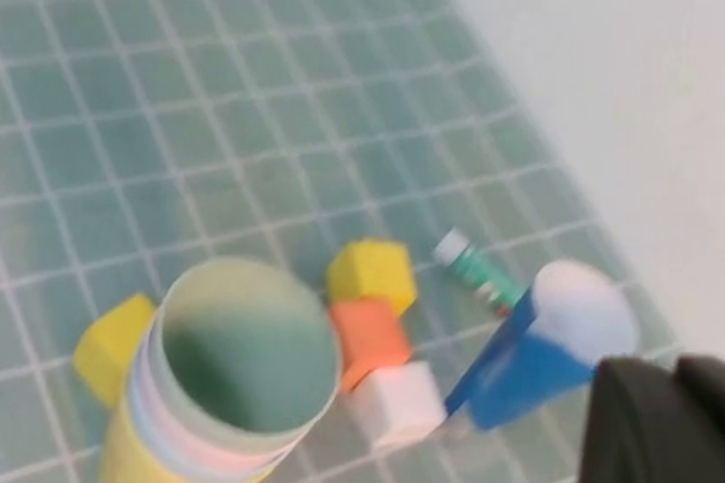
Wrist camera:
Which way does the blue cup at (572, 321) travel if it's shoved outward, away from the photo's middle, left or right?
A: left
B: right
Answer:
B
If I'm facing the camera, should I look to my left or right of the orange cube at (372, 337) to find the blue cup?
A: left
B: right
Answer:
A
